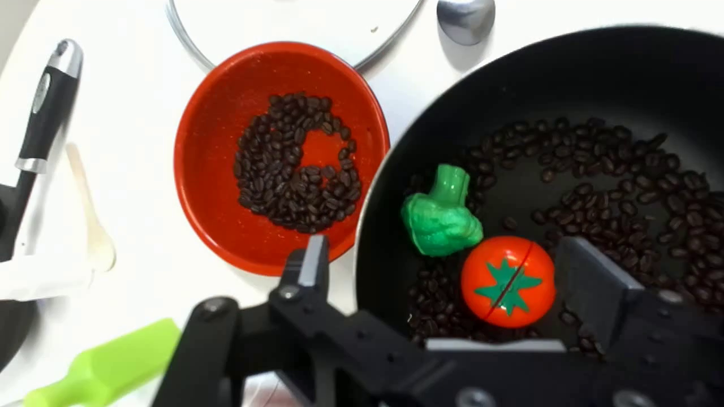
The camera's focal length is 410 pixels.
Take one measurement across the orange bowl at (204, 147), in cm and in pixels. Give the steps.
Actual size ≈ 16.3 cm
Opposite edges: (235, 267), (316, 47)
Size in the image = √((316 − 235)² + (267 − 47)²) = 234 px
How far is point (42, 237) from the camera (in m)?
0.42
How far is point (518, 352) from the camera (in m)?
0.10
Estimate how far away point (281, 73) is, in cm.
31.3
